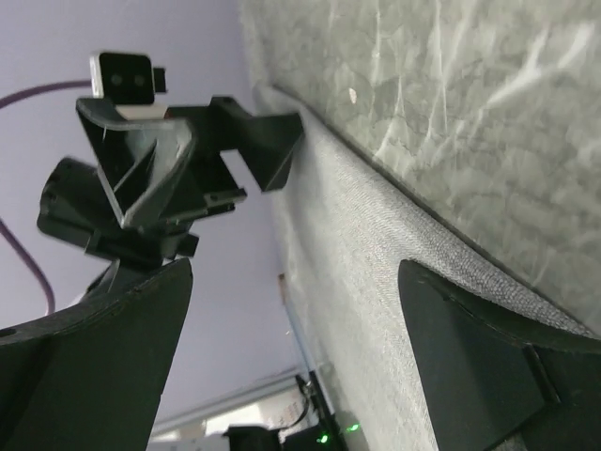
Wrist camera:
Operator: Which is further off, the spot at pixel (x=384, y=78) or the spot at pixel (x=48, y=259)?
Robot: The spot at pixel (x=48, y=259)
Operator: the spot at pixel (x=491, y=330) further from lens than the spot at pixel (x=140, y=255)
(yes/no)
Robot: No
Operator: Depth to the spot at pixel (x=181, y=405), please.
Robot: About 79.0 centimetres
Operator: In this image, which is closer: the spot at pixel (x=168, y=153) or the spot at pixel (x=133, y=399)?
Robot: The spot at pixel (x=133, y=399)
